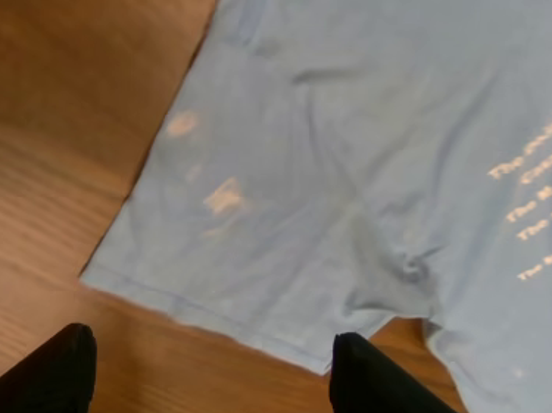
gripper tip distance to the light blue T-shirt at pixel 415,165 (cm):
24.9
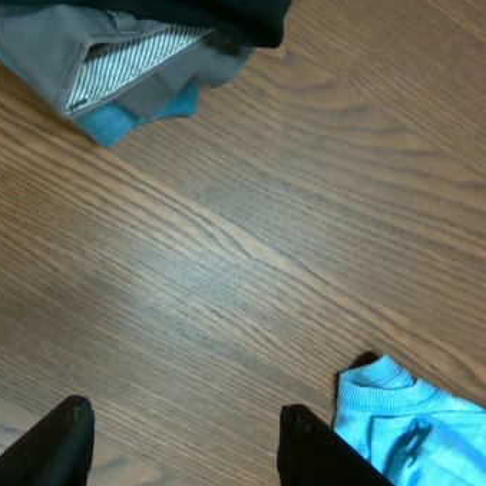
gripper tip distance to the light blue T-shirt at pixel 476,460 (cm):
32.7
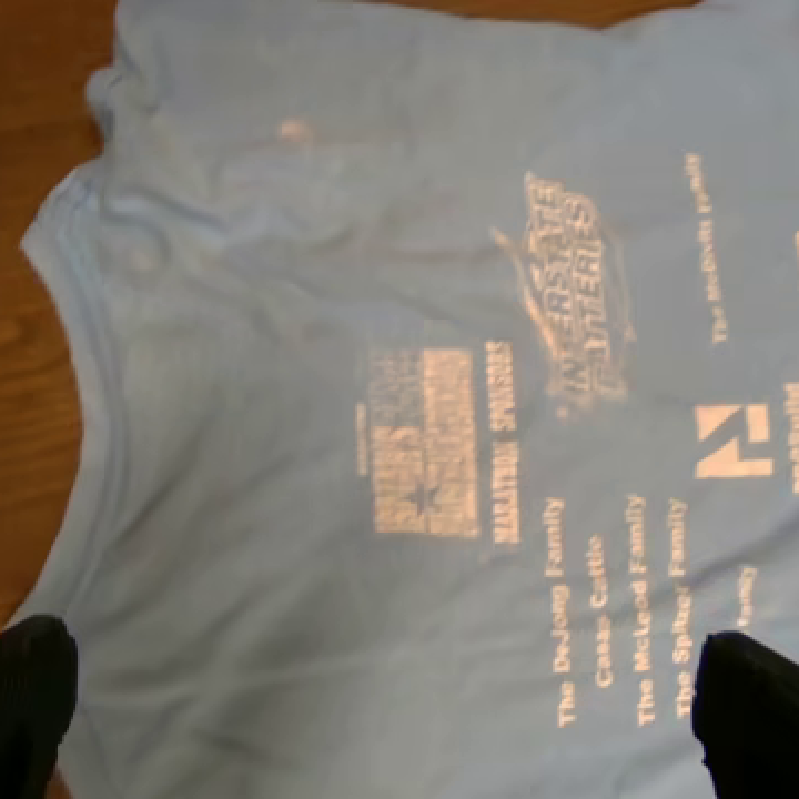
gripper tip distance to the light blue T-shirt at pixel 582,320 (cm):
28.9
